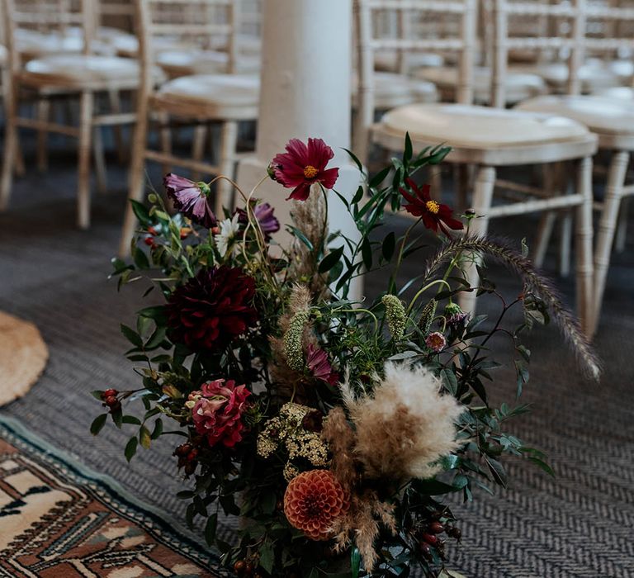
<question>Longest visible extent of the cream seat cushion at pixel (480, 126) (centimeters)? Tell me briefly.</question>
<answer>Estimated 41 centimetres.</answer>
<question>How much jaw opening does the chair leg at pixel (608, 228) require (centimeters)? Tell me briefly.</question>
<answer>About 3 centimetres across.</answer>
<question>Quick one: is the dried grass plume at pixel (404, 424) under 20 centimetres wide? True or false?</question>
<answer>True</answer>
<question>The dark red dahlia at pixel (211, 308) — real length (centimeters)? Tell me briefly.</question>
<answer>I make the dark red dahlia at pixel (211, 308) about 13 centimetres.</answer>
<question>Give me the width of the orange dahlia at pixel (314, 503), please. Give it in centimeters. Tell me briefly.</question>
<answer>Roughly 8 centimetres.</answer>
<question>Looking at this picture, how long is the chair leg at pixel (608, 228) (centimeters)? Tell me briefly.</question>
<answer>It's about 40 centimetres long.</answer>
